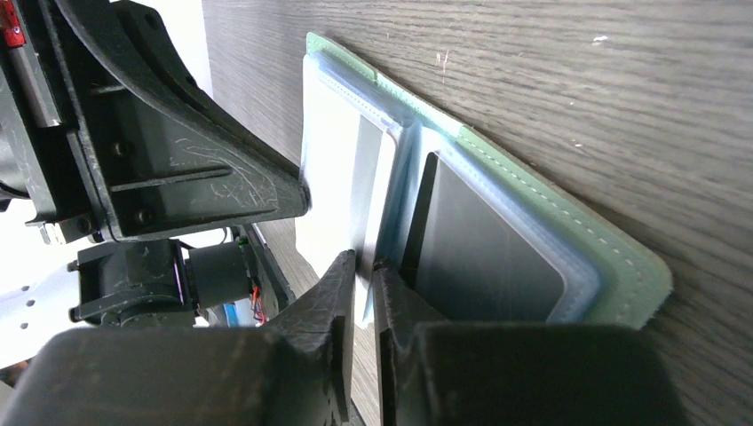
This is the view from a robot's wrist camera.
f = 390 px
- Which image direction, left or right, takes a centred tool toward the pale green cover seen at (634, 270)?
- Right.
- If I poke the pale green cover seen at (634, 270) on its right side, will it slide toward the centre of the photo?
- Yes.
